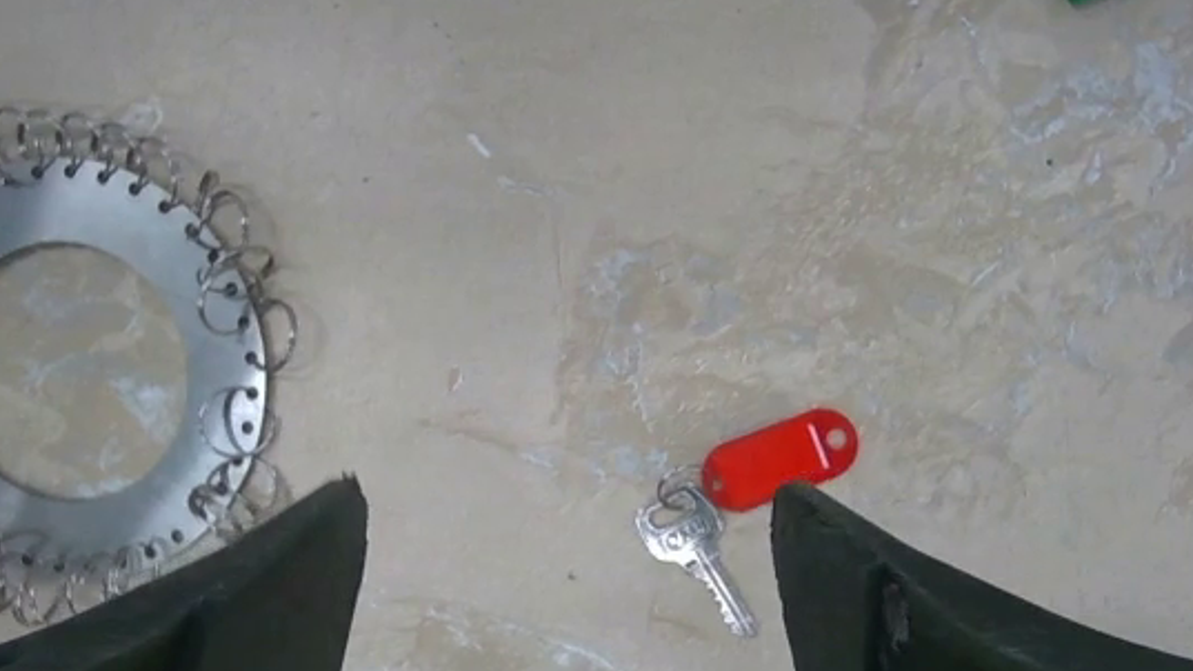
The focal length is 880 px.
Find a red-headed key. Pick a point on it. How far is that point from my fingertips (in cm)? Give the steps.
Where the fingertips would meet: pixel (570, 504), depth ≈ 15.0 cm
Red-headed key: pixel (811, 445), depth ≈ 26.5 cm
Forward = object depth - fingertip depth = 26.5 - 15.0 = 11.5 cm
Right of the fingertips ≈ 7.3 cm
Down from the fingertips ≈ -0.6 cm
Straight-line distance = sqrt(forward^2 + right^2 + down^2) = sqrt(11.5^2 + 7.3^2 + (-0.6)^2) = 13.6 cm
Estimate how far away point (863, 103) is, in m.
0.26
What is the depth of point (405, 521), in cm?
28.3
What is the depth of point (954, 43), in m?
0.26
